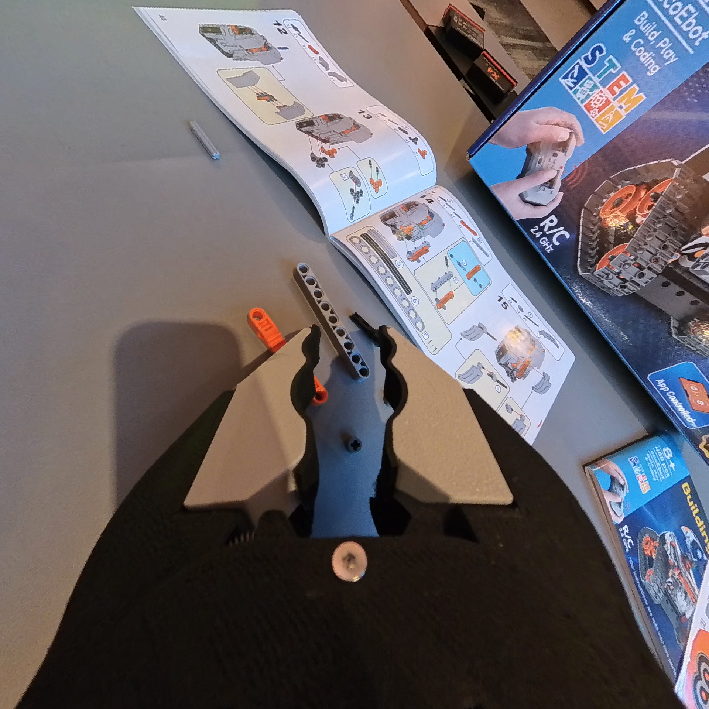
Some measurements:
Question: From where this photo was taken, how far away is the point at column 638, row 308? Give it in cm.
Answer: 21.9 cm

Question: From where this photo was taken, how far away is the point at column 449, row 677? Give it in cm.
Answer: 3.9 cm

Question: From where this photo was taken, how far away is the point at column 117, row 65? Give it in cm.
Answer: 16.3 cm

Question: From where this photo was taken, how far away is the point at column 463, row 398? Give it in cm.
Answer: 9.1 cm

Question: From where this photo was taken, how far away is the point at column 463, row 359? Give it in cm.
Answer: 19.4 cm

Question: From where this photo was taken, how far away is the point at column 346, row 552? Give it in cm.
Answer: 5.2 cm

